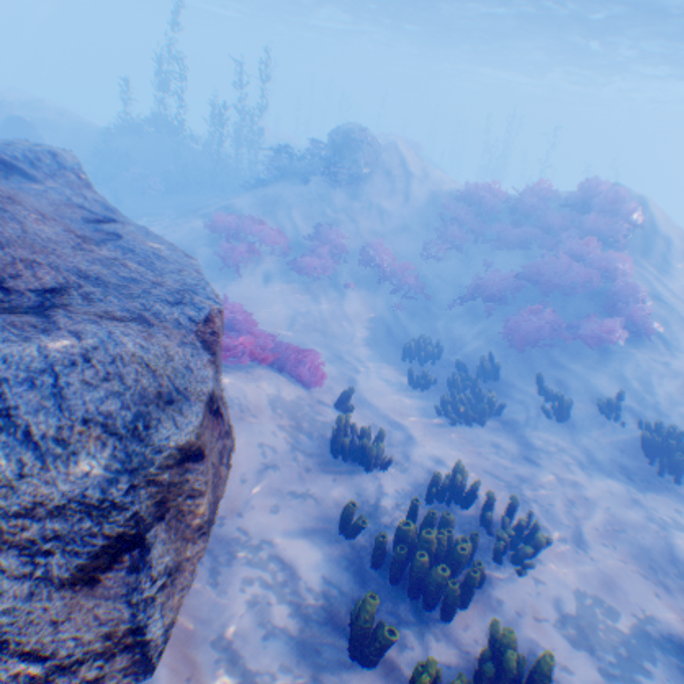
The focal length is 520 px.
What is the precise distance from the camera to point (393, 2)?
32722 millimetres

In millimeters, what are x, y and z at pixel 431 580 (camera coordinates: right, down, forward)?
(1033, 2637, 6020)

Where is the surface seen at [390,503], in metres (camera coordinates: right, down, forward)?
(0.74, 2.29, 7.71)

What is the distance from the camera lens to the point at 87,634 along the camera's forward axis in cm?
316

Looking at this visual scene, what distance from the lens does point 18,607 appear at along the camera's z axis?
9.74ft

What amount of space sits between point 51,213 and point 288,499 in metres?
4.68

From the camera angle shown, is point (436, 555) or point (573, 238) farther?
point (573, 238)

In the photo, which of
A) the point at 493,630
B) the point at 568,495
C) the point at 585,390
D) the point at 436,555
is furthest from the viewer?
the point at 585,390

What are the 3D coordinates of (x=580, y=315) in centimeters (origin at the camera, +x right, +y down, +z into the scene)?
(660, -77, 1382)

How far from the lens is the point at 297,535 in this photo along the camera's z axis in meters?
6.88

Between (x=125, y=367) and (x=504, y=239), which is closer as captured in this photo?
(x=125, y=367)

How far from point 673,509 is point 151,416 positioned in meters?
8.72

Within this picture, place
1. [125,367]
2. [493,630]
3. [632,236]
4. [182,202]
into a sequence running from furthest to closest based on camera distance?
[182,202] → [632,236] → [493,630] → [125,367]

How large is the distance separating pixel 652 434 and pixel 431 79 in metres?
73.5

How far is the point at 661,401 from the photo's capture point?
1109 centimetres

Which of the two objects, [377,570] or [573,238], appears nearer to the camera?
[377,570]

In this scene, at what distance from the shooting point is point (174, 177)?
27.1m

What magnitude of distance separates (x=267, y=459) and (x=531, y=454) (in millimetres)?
5108

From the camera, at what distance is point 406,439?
9.99m

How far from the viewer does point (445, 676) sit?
5.25 m

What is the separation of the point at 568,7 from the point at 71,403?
3164 centimetres

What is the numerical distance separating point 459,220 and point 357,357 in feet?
24.3

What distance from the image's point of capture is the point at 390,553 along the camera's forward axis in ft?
20.9
